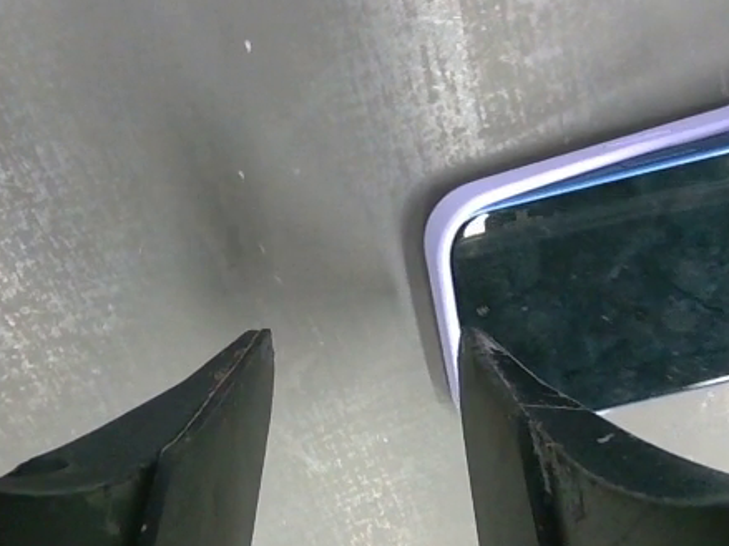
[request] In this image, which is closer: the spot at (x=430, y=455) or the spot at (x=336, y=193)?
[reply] the spot at (x=336, y=193)
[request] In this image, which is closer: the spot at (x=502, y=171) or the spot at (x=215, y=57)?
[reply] the spot at (x=215, y=57)
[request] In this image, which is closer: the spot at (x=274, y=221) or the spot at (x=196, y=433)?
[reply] the spot at (x=196, y=433)
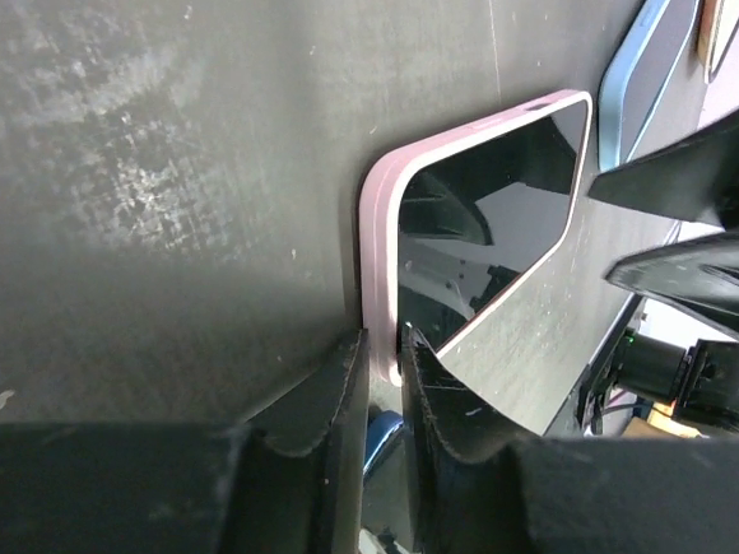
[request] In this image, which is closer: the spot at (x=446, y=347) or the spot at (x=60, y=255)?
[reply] the spot at (x=60, y=255)
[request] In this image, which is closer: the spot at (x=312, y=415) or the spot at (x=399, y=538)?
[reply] the spot at (x=312, y=415)
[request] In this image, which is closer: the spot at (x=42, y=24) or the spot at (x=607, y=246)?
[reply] the spot at (x=42, y=24)
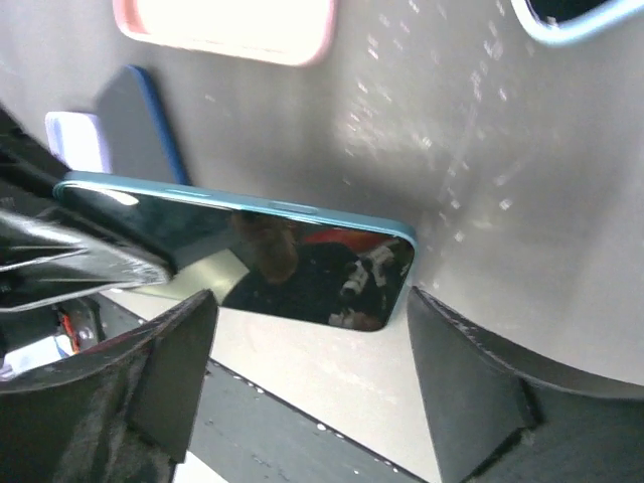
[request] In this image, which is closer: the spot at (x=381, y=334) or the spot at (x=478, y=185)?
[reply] the spot at (x=478, y=185)
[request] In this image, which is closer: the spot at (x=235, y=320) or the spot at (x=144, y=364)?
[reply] the spot at (x=144, y=364)
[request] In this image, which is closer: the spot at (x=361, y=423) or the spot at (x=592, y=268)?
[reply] the spot at (x=592, y=268)
